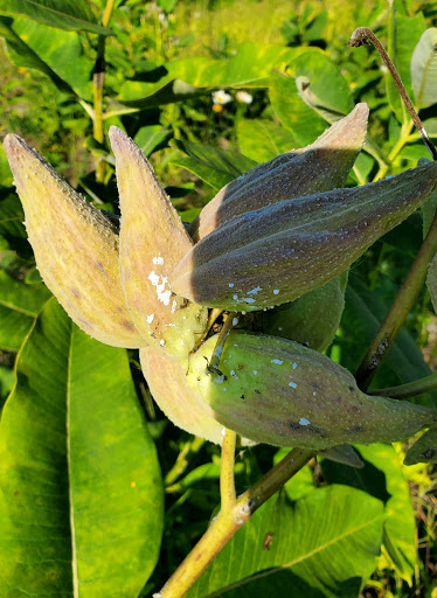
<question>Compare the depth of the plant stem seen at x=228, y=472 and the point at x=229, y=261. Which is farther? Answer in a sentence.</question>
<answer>Checking the plant stem seen at x=228, y=472 against the point at x=229, y=261, the farther from the camera turns out to be the plant stem seen at x=228, y=472.</answer>
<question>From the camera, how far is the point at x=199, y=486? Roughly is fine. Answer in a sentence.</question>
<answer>The camera sees the point at x=199, y=486 at a depth of 505 millimeters.</answer>
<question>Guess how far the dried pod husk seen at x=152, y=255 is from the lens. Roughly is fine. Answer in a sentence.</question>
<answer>In this image, the depth of the dried pod husk seen at x=152, y=255 is roughly 275 millimeters.</answer>
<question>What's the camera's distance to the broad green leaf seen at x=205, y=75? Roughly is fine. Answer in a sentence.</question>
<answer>The estimated depth of the broad green leaf seen at x=205, y=75 from the camera is 490 millimeters.</answer>
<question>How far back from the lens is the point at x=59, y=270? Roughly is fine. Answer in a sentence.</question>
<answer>The depth of the point at x=59, y=270 is 284 millimeters.</answer>
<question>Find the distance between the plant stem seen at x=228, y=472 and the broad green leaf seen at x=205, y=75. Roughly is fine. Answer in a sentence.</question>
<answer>The plant stem seen at x=228, y=472 and the broad green leaf seen at x=205, y=75 are 273 millimeters apart.</answer>
